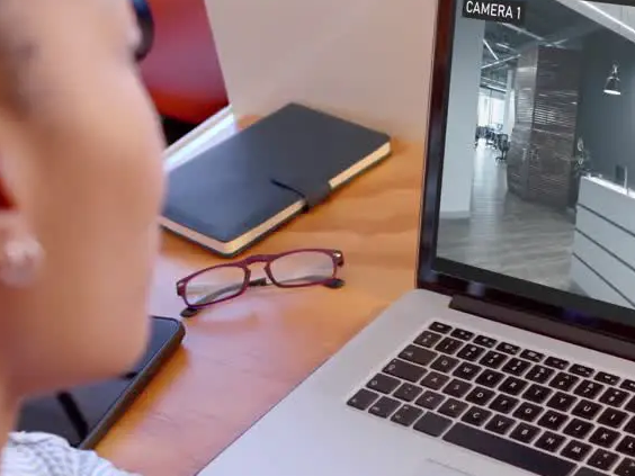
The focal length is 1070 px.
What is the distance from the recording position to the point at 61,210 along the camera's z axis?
349mm

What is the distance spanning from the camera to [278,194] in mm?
993

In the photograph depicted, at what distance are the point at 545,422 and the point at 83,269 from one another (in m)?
0.39

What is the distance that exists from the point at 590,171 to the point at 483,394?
171 millimetres

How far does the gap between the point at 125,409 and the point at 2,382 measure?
39cm

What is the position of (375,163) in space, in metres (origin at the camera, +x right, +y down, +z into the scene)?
(0.06, -0.07, 1.07)

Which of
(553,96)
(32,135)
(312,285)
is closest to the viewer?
(32,135)

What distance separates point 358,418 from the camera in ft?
2.28

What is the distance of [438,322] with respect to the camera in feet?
2.54

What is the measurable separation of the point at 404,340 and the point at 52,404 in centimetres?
25

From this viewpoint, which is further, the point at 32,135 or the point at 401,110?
the point at 401,110

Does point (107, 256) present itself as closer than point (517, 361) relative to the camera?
Yes

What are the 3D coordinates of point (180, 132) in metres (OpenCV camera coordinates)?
(-0.21, -0.16, 1.65)

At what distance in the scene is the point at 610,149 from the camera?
715 mm

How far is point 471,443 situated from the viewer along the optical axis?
0.66 meters

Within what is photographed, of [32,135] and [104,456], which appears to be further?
[104,456]

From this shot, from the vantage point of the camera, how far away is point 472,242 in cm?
78

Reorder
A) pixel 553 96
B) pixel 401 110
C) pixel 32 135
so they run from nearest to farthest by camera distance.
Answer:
pixel 32 135
pixel 553 96
pixel 401 110

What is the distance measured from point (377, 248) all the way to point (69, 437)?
33cm

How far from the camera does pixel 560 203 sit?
74 centimetres

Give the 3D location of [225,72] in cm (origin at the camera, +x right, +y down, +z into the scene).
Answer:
(-10, -19, 123)

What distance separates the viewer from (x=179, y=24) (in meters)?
1.66

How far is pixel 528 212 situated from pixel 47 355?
0.46 m
